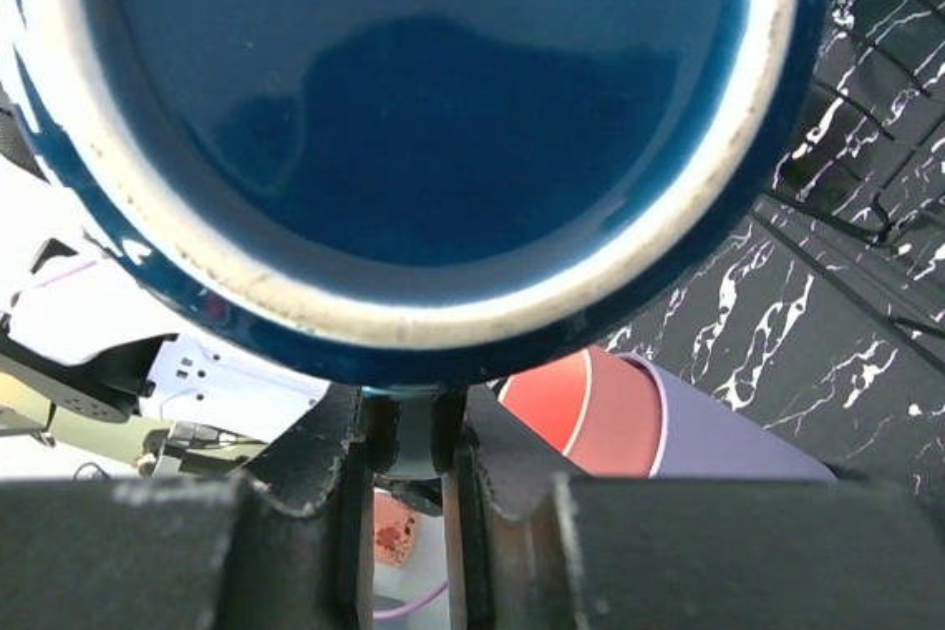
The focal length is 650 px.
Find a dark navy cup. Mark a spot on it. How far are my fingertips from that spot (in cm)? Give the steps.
Where the fingertips would meet: pixel (413, 358), depth ≈ 14.9 cm
Dark navy cup: pixel (405, 126), depth ≈ 7.5 cm
Ahead = object depth − fingertip depth = 7.5 − 14.9 = -7.4 cm
Right of the fingertips ≈ 0.0 cm
Down from the fingertips ≈ -3.6 cm
Straight-line distance = √(ahead² + right² + down²) = √((-7.4)² + 0.0² + (-3.6)²) = 8.2 cm
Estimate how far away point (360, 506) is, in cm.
7.5
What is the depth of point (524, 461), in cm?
8.1
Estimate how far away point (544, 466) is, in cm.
7.9
